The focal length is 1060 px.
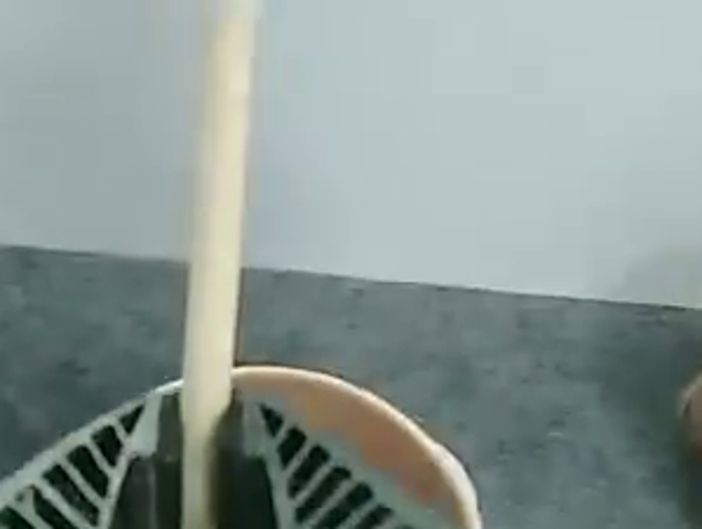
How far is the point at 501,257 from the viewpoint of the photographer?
16.07 inches

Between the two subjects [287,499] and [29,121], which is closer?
[287,499]

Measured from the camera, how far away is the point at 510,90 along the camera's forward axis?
35.4cm

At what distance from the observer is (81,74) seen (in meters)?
0.380

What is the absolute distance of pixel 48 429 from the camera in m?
0.398

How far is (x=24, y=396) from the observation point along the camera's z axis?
40.8 centimetres

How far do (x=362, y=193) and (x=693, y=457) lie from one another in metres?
0.148

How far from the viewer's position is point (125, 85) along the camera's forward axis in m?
0.380

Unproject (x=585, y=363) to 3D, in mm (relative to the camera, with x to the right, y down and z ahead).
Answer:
(88, 37, 408)

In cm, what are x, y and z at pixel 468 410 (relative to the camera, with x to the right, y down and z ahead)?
(4.3, 5.3, 39.7)

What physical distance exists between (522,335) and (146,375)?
0.480 feet

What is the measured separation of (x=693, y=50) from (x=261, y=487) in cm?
26.2

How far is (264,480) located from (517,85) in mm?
259

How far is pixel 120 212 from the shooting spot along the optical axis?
1.404 feet

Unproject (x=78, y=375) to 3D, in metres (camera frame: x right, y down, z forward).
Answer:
(-0.107, 0.043, 0.412)

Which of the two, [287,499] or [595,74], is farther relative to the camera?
[595,74]

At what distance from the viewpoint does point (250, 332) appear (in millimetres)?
422

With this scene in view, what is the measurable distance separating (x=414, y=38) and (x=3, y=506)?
0.268 meters

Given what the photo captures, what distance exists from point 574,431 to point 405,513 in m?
0.296

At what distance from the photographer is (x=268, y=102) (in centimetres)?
37.5

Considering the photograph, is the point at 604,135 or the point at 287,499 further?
the point at 604,135
